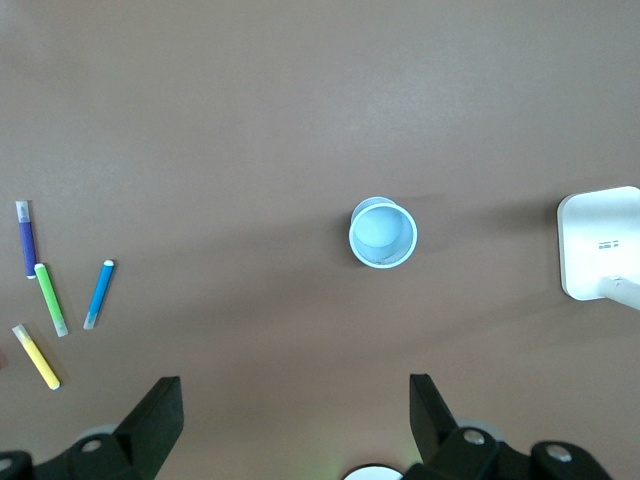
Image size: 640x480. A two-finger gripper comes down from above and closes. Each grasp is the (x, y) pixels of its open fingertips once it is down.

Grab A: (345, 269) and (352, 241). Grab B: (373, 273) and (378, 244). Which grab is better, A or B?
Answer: B

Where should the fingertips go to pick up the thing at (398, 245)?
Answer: [[396, 223], [416, 214]]

